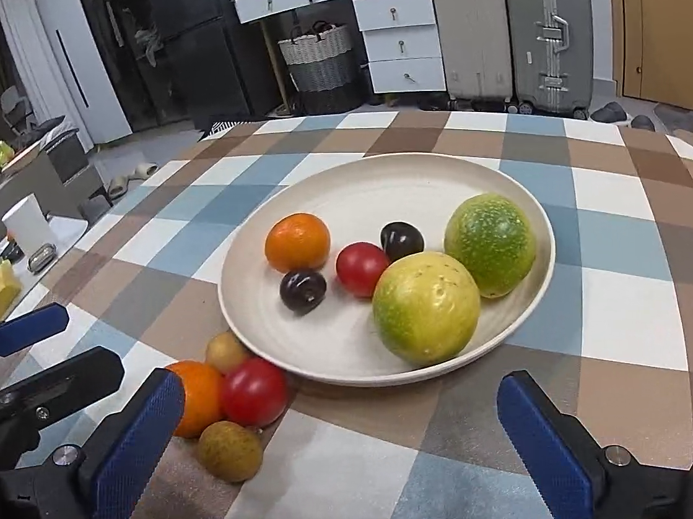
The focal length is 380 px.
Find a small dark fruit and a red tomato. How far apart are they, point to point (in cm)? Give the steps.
Small dark fruit: pixel (304, 287), depth ~ 22.5 cm
Red tomato: pixel (362, 262), depth ~ 21.9 cm
Offset in the image plane ~ 3.7 cm
Depth offset = 22.5 - 21.9 = 0.6 cm
Distance = sqrt(offset in the image plane**2 + depth offset**2) = sqrt(3.7**2 + 0.6**2) = 3.7 cm
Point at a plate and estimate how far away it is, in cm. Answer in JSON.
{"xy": [335, 346], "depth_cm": 21.4}
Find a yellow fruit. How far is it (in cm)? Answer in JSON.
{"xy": [228, 449], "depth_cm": 15.2}
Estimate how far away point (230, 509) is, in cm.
15.5
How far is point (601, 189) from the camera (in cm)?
26.6
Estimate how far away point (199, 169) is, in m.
0.482
